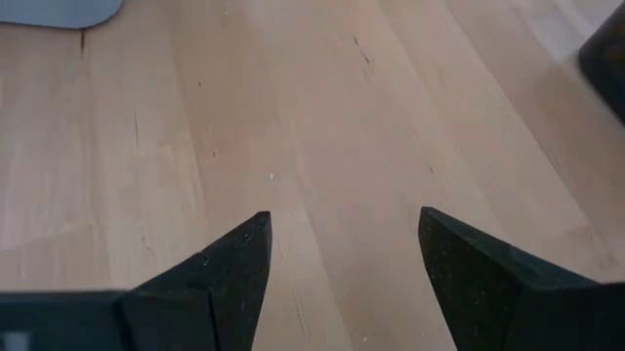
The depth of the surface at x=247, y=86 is 18.7 cm.
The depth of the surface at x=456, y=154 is 17.8 cm.
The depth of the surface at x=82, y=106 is 17.5 cm.
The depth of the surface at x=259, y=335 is 13.7 cm.
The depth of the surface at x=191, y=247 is 15.0 cm.
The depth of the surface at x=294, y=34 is 20.5 cm.
